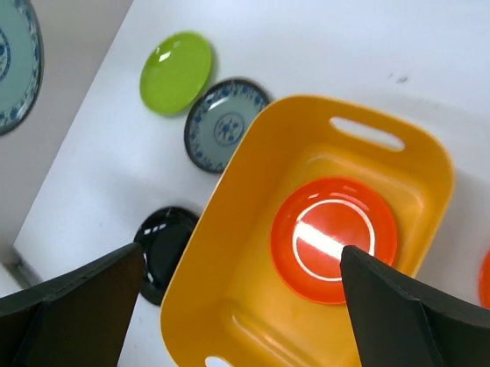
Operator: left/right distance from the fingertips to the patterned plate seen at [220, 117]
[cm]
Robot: 4.9 cm left, approximately.
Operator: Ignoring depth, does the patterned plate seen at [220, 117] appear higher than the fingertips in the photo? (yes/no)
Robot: Yes.
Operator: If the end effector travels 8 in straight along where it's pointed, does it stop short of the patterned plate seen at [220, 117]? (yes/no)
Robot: Yes.
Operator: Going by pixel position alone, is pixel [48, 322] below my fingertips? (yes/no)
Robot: Yes.
